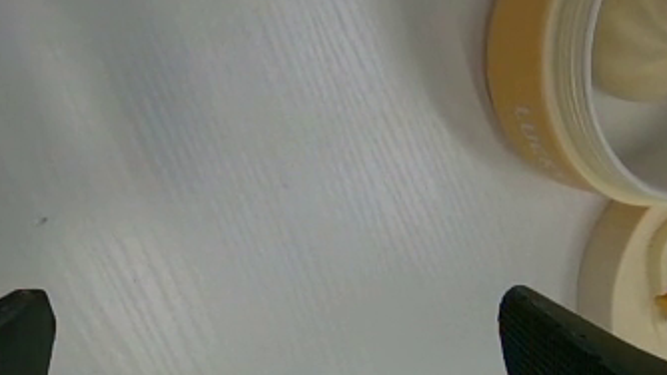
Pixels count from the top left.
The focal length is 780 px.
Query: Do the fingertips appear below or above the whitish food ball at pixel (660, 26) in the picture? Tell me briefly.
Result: The fingertips appear below the whitish food ball at pixel (660, 26) in the picture.
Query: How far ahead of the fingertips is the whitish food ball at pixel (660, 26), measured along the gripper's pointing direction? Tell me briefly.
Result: About 14.8 cm along the axis.
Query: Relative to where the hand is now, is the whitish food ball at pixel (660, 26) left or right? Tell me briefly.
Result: Easy: right.
